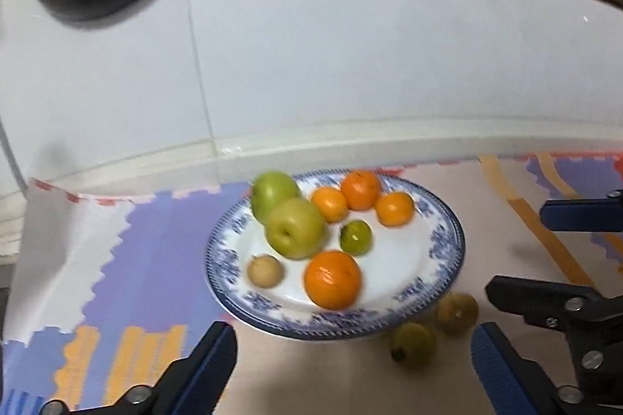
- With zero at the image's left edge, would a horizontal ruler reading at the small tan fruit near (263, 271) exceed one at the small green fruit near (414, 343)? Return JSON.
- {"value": "no"}
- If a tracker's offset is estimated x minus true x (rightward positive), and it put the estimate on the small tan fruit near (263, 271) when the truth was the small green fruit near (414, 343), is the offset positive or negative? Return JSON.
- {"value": "negative"}
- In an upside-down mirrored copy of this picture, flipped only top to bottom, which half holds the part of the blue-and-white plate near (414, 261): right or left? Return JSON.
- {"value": "right"}
